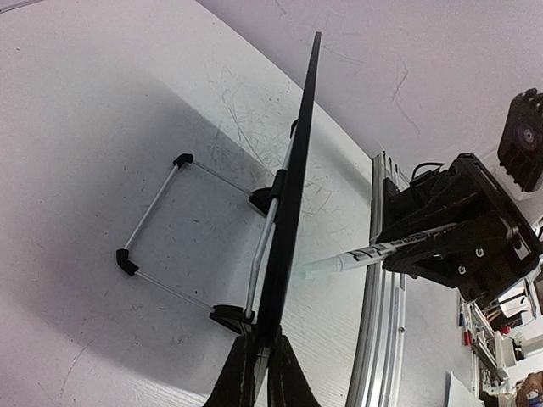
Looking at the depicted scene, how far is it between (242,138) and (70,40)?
298 millimetres

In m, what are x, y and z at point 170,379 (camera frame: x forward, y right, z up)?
(0.204, -0.080, -0.155)

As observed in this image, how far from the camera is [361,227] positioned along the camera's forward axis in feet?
1.679

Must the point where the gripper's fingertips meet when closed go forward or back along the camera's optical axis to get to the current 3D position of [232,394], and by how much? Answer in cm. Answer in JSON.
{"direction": "back", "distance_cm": 3.4}

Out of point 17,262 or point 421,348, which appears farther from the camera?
point 421,348

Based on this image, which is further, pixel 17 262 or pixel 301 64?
pixel 301 64

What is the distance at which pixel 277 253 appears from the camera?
0.079 metres

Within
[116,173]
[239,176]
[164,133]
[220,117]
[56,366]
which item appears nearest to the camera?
[56,366]

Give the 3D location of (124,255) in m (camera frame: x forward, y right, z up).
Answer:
(0.230, -0.123, -0.051)

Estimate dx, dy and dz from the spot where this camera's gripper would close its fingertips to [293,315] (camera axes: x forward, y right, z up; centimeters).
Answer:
(22.6, 3.4, -8.7)

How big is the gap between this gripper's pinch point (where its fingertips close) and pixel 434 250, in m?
0.119

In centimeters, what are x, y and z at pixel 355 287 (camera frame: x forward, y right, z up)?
(41.7, 14.2, -13.9)

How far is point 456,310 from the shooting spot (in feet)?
2.077

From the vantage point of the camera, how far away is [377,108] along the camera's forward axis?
25.59 inches

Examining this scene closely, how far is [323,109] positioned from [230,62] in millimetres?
285

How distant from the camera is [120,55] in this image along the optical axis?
0.346 meters

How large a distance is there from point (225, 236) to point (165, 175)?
9.4cm

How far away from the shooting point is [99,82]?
302 millimetres

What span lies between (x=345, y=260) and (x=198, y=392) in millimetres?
181

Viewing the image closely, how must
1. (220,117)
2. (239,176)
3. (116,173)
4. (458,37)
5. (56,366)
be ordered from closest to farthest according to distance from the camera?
1. (56,366)
2. (116,173)
3. (239,176)
4. (220,117)
5. (458,37)

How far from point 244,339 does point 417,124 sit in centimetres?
71.6

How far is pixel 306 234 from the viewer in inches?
15.97

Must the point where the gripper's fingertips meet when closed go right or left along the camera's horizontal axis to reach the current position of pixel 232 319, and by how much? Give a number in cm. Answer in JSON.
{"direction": "left", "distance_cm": 3.1}

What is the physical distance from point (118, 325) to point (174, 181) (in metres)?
0.165

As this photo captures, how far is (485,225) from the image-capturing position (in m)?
0.140

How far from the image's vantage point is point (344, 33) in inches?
22.23

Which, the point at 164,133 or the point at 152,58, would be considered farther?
the point at 152,58
